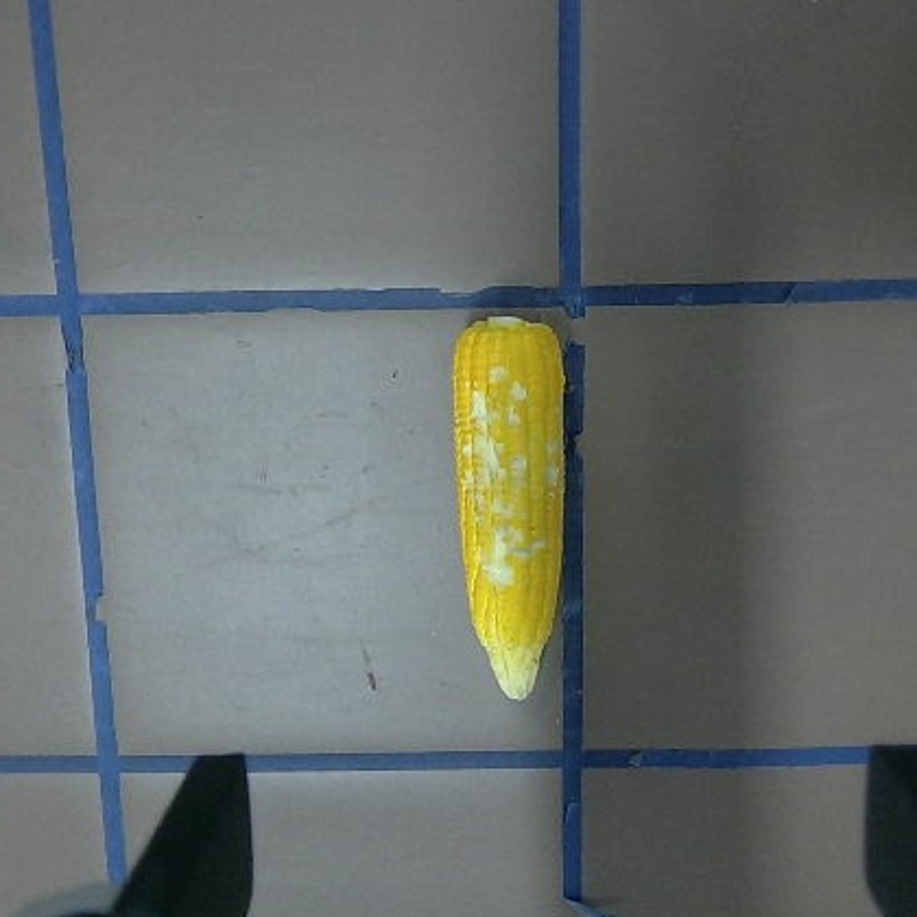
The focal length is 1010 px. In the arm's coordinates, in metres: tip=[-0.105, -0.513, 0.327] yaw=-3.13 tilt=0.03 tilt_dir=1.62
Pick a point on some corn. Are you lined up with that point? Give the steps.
Corn: pixel (505, 354)
Going straight down, the gripper lands at: (503, 454)
Offset right in the picture ≈ 0.000 m
Offset up in the picture ≈ 0.043 m
Picture right, in the arm's axes = (cos(yaw), sin(yaw)) = (cos(-3.13), sin(-3.13)) = (-1.000, -0.012)
Picture up, in the arm's axes = (-sin(yaw), cos(yaw)) = (0.012, -1.000)
Move = offset right · picture right + offset up · picture up = 0.000 · (-1.000, -0.012) + 0.043 · (0.012, -1.000) = (0.001, -0.043) m
Target = tip + move = (-0.105, -0.513) + (0.001, -0.043) = (-0.104, -0.556) m
Length of the move = √(0.001² + (-0.043)²) = 0.043 m
Lined up (within 0.02 m)? 0.043 ≥ 0.02, so no
